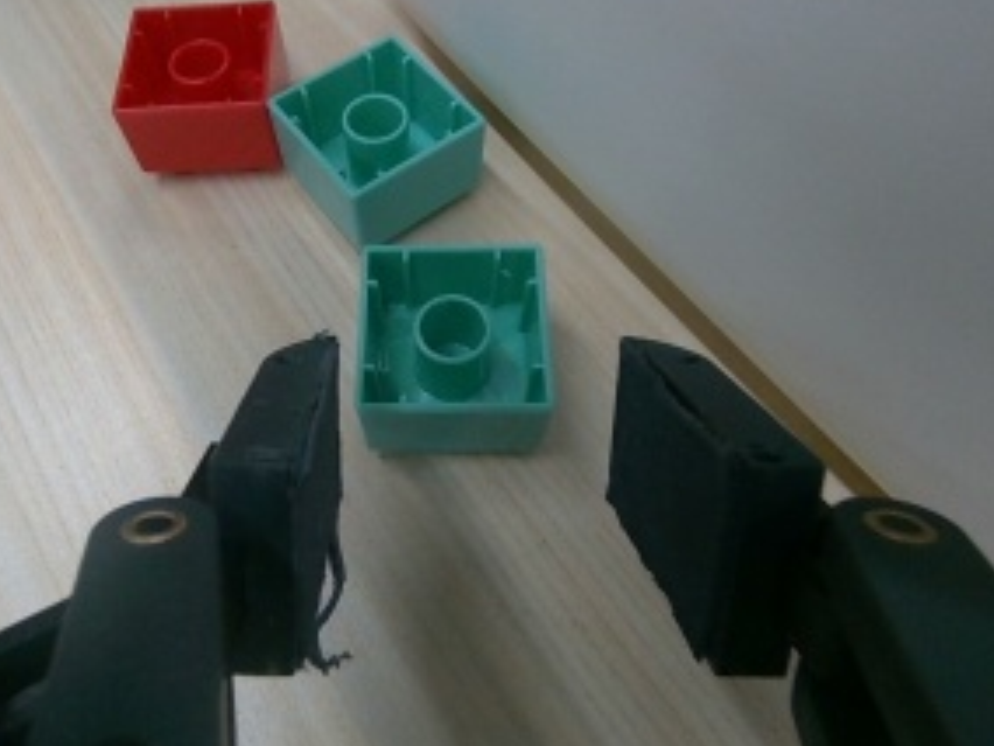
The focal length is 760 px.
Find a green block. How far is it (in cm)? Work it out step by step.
Position in the image: (453, 337)
Opposite edges: (455, 246), (455, 450)
Span in pixels = 450 - 246 = 204 px
Actual span ≈ 3.5 cm
Distance from the camera = focal length · actual span / span in pixels = 760 · 3.5 / 204 = 13.0 cm
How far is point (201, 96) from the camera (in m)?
0.16
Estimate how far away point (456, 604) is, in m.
0.13
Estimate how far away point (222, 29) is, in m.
0.17
